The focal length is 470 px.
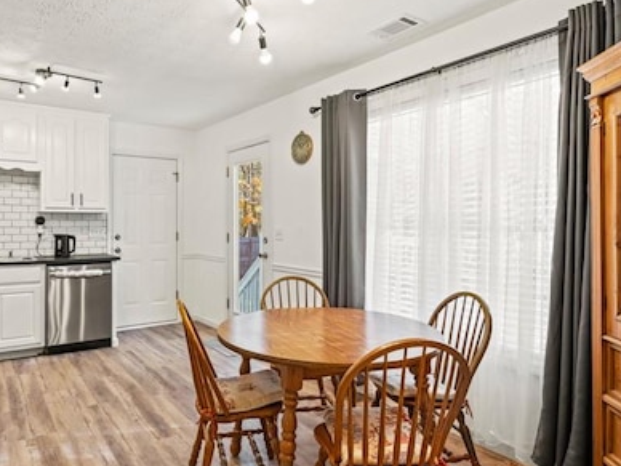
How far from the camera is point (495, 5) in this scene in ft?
9.13

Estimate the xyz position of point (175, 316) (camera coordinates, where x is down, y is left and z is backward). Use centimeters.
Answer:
(106, 175, -581)

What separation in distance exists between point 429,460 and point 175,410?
2.01 meters

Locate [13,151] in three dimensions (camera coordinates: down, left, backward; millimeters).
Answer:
(-820, 2978, -4323)

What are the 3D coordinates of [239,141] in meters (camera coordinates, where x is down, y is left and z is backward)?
(-1.02, 0.82, -5.16)

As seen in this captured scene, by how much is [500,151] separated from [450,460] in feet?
5.34

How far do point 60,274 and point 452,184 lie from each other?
3.67 m

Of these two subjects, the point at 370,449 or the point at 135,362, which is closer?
the point at 370,449

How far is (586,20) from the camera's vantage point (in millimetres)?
2341

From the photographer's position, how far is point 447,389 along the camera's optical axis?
1.70m

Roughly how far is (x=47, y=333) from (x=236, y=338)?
126 inches

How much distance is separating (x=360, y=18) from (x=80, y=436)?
3032 mm

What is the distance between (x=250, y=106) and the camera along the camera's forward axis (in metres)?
4.89

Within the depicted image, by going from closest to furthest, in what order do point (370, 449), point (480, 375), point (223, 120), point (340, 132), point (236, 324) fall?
point (370, 449) < point (236, 324) < point (480, 375) < point (340, 132) < point (223, 120)

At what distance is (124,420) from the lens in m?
2.93

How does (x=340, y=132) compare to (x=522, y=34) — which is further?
(x=340, y=132)

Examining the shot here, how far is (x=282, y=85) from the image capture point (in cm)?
419

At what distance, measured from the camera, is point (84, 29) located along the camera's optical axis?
275cm

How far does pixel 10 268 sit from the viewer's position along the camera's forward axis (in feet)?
13.4

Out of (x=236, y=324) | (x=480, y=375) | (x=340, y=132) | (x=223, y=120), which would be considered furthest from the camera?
(x=223, y=120)

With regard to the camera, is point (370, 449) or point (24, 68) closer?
point (370, 449)

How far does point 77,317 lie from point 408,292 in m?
3.26

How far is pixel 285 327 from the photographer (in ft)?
7.72
